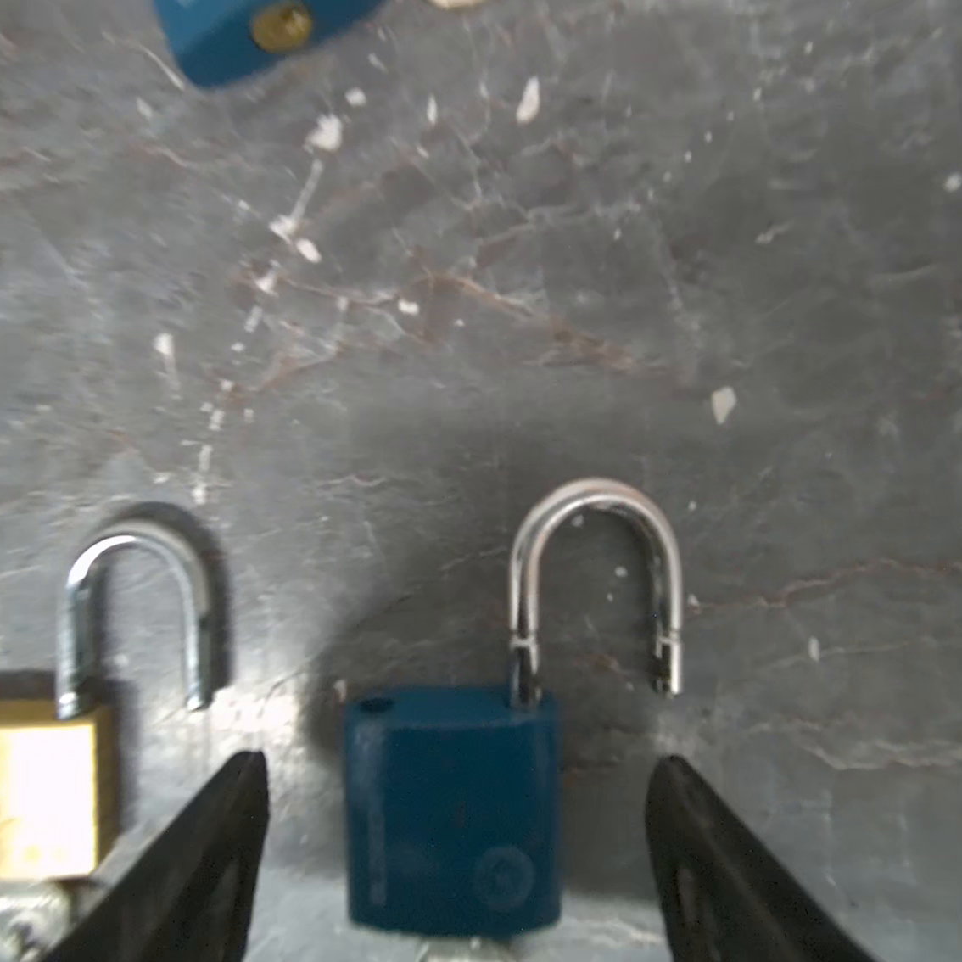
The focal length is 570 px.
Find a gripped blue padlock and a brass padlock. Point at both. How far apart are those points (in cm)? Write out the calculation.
Gripped blue padlock: at (249, 3), depth: about 9.1 cm
Brass padlock: at (6, 763), depth: about 10.4 cm
Difference in the image plane: about 13.0 cm
Depth difference = 10.4 - 9.1 = 1.3 cm
Distance = sqrt(difference in the image plane^2 + depth difference^2) = sqrt(13.0^2 + 1.3^2) = 13.1 cm
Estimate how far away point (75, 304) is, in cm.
10.8
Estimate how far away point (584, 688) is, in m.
0.106
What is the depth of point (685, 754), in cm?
10.5
